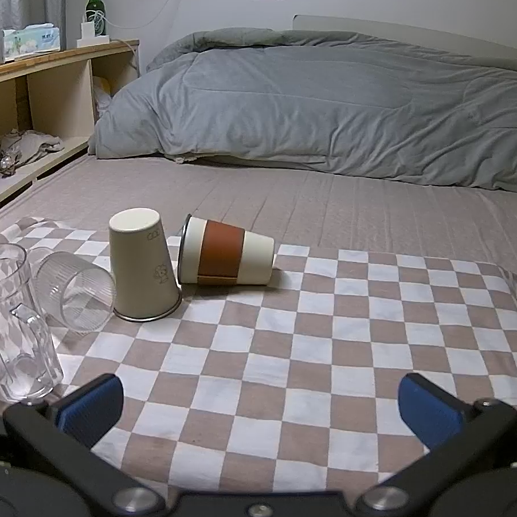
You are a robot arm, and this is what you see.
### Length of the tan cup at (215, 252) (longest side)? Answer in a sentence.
Based on the photo, the length of the tan cup at (215, 252) is estimated at 10.4 centimeters.

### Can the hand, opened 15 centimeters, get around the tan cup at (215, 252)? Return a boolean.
True

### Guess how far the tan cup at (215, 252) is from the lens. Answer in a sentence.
The distance between the camera and the tan cup at (215, 252) comes out to 46.8 centimeters.

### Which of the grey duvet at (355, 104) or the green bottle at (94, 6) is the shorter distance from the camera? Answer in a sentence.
Of the grey duvet at (355, 104) and the green bottle at (94, 6), the lower depth value goes to the grey duvet.

